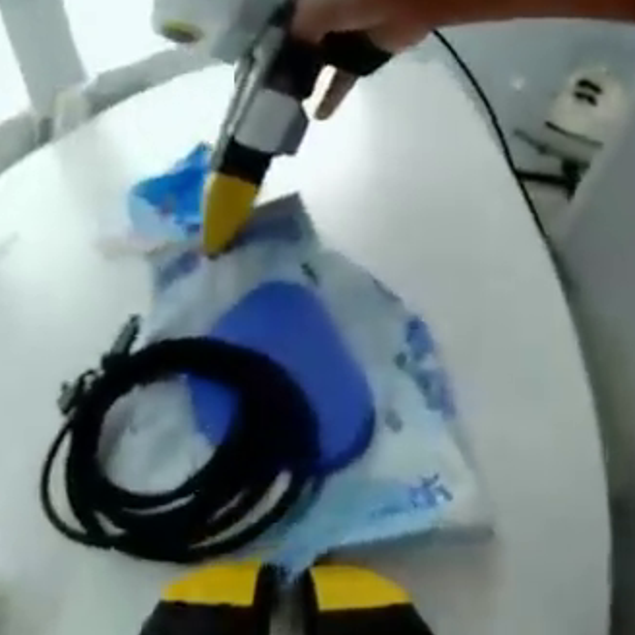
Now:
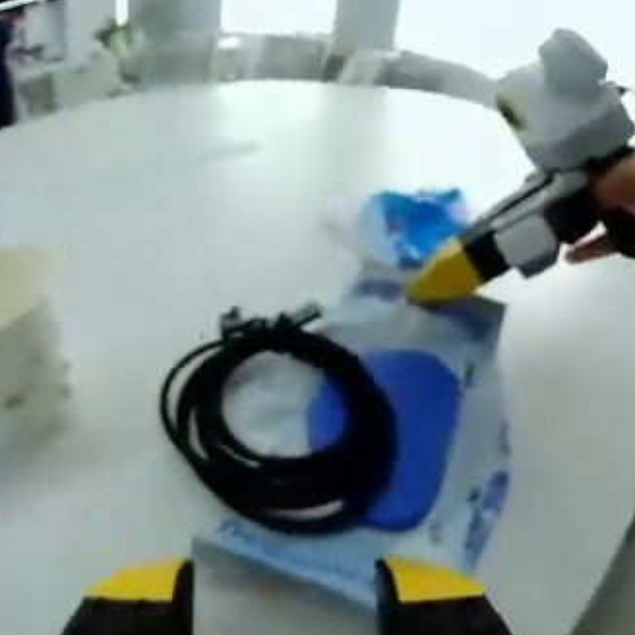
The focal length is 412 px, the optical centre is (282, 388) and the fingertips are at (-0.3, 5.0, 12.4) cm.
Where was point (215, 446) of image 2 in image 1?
[129, 516]
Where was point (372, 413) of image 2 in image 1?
[251, 372]
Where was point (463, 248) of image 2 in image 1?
[219, 171]
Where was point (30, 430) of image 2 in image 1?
out of view
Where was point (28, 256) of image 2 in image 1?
out of view
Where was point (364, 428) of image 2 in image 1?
[254, 390]
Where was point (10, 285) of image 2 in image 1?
out of view
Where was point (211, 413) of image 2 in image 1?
[107, 490]
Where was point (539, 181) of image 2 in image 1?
[245, 68]
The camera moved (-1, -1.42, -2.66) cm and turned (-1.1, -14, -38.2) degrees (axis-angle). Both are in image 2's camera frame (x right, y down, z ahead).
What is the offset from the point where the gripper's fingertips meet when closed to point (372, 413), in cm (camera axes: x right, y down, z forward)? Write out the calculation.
Same point in image 1: (251, 372)
Lens distortion: small
With the camera's turn undone = (251, 372) rotated by (1.1, 14, 38.2) degrees = (365, 381)
Disparity in y = 381 - 413 = -32 px
Pixels from centre = 381 - 388 = -7 px
Depth = (focal length * move down - pixels from centre * move ahead) / disparity = (412 * (-1.42) - (-7) * (-2.66)) / (-32) = (-585.04 - 18.62) / (-32) = -603.66 / (-32) = 18.9 cm
Right of the camera = (x - centre x) * depth / focal length = (372 - 282) * 18.9 / 412 = 4.1 cm
Down from the camera = (y - centre y) * depth / focal length = (413 - 388) * 18.9 / 412 = 1.1 cm
Offset = (right, down, depth) - fingertips = (4.1, 1.1, 18.9) - (-0.3, 5.0, 12.4) = (4.4, -3.9, 6.5) cm
Between the fingers? no
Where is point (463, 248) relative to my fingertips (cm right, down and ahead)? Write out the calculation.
Same point in image 1: (219, 171)
Lens distortion: too large to triangulate
Depth ≈ 20.6 cm
Right of the camera ≈ 10.2 cm
Down from the camera ≈ -7.8 cm
Offset = (right, down, depth) - fingertips = (10.2, -7.8, 20.6) - (-0.3, 5.0, 12.4) = (10.5, -12.8, 8.2) cm
Between the fingers? no
